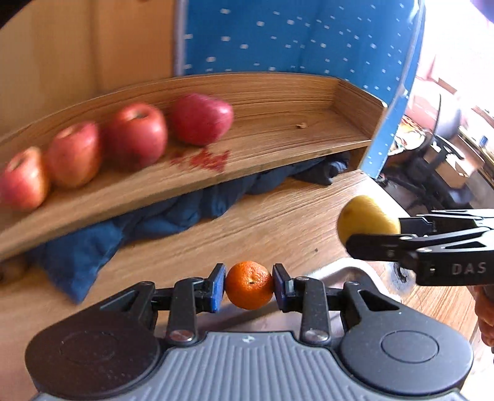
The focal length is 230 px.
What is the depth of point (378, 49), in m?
0.286
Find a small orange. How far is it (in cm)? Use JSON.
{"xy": [249, 284], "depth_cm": 13.5}
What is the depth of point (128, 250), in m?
0.230
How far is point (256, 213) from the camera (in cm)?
28.9
